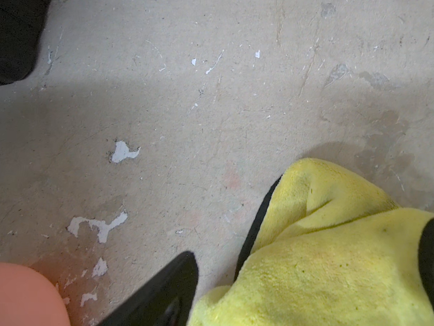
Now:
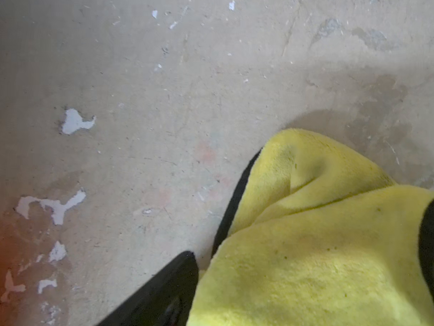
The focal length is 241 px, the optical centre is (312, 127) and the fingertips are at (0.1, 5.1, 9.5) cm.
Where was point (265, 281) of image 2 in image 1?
[286, 291]
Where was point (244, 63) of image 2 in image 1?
[267, 102]
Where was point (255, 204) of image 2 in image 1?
[274, 226]
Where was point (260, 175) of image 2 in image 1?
[280, 199]
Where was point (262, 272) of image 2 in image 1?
[283, 283]
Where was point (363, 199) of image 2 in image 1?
[371, 220]
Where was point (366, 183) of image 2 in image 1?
[373, 207]
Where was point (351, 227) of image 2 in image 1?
[360, 246]
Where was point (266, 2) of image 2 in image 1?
[286, 51]
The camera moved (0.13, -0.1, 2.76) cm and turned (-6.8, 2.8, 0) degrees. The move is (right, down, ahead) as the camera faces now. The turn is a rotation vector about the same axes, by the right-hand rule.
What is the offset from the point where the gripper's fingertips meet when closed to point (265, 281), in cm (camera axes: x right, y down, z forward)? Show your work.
In image 1: (286, 291)
Lens distortion: small
With the camera's turn undone = (286, 291) rotated by (6.8, -2.8, 0) degrees = (276, 253)
Shift in y = 253 - 281 = -28 px
Pixels from centre = 253 - 127 = 126 px
Depth = (focal length · move down - pixels from centre · move ahead) / shift = (241 · (-0.1) - 126 · 2.76) / (-28) = (-24.1 - 347.76) / (-28) = -371.86 / (-28) = 13.3 cm
Right of the camera ≈ -2.6 cm
Down from the camera ≈ 7.9 cm
From the fingertips = (right, down, depth) - fingertips = (-2.6, 7.9, 13.3) - (0.1, 5.1, 9.5) = (-2.7, 2.8, 3.8) cm
Between the fingers? no
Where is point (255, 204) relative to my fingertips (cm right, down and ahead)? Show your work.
In image 1: (274, 226)
Lens distortion: small
With the camera's turn undone = (274, 226) rotated by (6.8, -2.8, 0) degrees = (264, 195)
Shift in x = 264 - 255 = 9 px, too small to triangulate
Estimated depth ≈ 17.3 cm
Right of the camera ≈ -4.1 cm
Down from the camera ≈ 5.1 cm
From the fingertips = (right, down, depth) - fingertips = (-4.1, 5.1, 17.3) - (0.1, 5.1, 9.5) = (-4.2, 0.0, 7.8) cm
Between the fingers? no
